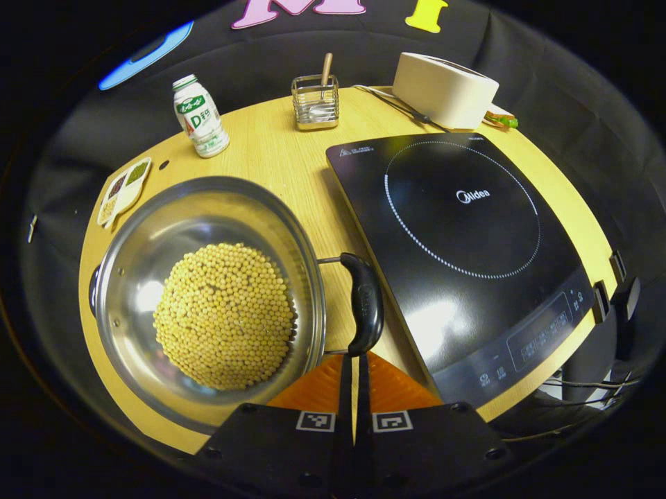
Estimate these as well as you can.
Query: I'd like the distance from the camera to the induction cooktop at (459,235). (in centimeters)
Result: 18 cm
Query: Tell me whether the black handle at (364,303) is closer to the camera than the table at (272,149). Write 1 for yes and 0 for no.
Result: 1
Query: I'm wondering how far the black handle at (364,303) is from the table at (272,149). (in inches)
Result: 13 in
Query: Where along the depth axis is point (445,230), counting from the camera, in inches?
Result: 7 in
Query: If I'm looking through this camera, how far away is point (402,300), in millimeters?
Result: 159 mm
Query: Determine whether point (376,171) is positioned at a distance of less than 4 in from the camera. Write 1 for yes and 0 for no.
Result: 0
